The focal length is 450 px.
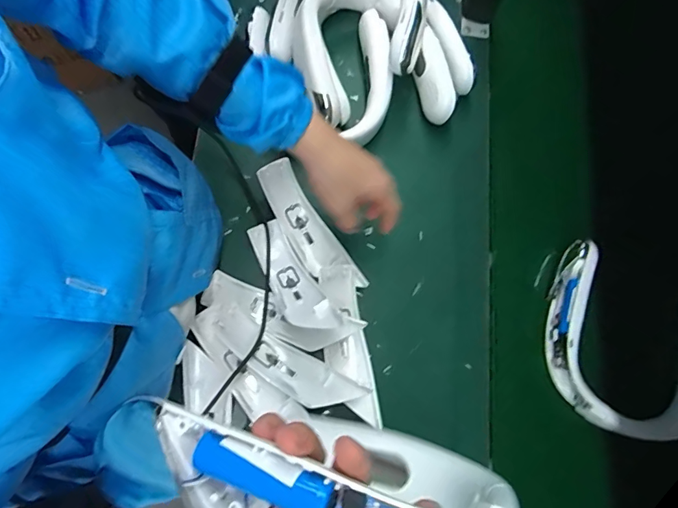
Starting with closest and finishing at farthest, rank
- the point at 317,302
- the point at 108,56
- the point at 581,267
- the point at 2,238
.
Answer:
the point at 2,238
the point at 108,56
the point at 317,302
the point at 581,267

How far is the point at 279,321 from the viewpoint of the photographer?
20.79 inches

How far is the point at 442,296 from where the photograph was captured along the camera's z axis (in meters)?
0.555

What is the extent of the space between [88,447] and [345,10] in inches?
23.87

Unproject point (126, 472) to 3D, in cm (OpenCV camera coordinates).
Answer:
(-11.3, 11.7, 23.2)

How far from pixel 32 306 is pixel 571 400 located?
0.555 meters

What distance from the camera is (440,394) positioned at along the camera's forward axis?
0.527 m

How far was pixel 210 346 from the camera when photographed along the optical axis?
49.3 cm

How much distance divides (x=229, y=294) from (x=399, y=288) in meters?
0.210

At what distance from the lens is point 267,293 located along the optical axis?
529 millimetres

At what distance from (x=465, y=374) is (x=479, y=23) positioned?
50.0 centimetres

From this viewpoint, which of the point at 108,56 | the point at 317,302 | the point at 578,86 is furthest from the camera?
the point at 578,86

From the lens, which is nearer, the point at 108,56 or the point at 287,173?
the point at 108,56

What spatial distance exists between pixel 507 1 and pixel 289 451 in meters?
0.739

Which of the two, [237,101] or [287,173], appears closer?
[237,101]

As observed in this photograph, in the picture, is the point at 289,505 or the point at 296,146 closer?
the point at 289,505

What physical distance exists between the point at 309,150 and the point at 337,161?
3.1 centimetres

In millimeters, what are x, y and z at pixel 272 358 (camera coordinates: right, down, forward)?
(-77, 121, 513)

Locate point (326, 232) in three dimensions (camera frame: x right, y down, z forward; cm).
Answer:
(-1.6, -2.7, 55.6)

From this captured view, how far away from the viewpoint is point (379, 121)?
1.901 ft

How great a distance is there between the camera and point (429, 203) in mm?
584

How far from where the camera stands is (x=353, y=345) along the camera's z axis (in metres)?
0.516

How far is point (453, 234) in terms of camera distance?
22.44 inches
